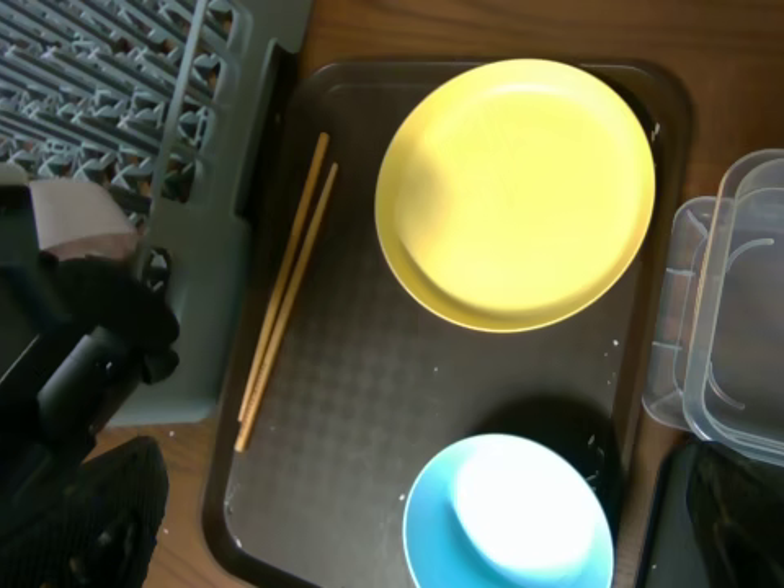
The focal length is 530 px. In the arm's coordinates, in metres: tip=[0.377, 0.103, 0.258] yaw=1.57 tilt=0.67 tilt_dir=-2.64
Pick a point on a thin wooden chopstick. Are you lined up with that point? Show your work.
Thin wooden chopstick: pixel (329, 187)
Going straight down, the gripper lands at: (568, 406)
Error right in the picture ≈ -0.177 m
Error up in the picture ≈ 0.165 m
Picture right, in the arm's axes = (cos(yaw), sin(yaw)) = (cos(1.57), sin(1.57)) = (0.001, 1.000)
Picture up, in the arm's axes = (-sin(yaw), cos(yaw)) = (-1.000, 0.001)
Move = error right · picture right + error up · picture up = -0.177 · (0.001, 1.000) + 0.165 · (-1.000, 0.001) = (-0.165, -0.177) m
Goal = tip + move = (0.377, 0.103) + (-0.165, -0.177) = (0.212, -0.074) m
Length of the move = √((-0.165)² + (-0.177)²) = 0.242 m
Lined up (within 0.02 m)? 0.242 ≥ 0.02, so no
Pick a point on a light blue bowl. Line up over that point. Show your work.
Light blue bowl: pixel (448, 564)
Going straight down, the gripper lands at: (568, 406)
Error right in the picture ≈ -0.076 m
Error up in the picture ≈ -0.101 m
Picture right, in the arm's axes = (cos(yaw), sin(yaw)) = (cos(1.57), sin(1.57)) = (0.001, 1.000)
Picture up, in the arm's axes = (-sin(yaw), cos(yaw)) = (-1.000, 0.001)
Move = error right · picture right + error up · picture up = -0.076 · (0.001, 1.000) + (-0.101) · (-1.000, 0.001) = (0.101, -0.076) m
Goal = tip + move = (0.377, 0.103) + (0.101, -0.076) = (0.478, 0.027) m
Length of the move = √(0.101² + (-0.076)²) = 0.126 m
Lined up before moving (within 0.02 m)? 0.126 ≥ 0.02, so no
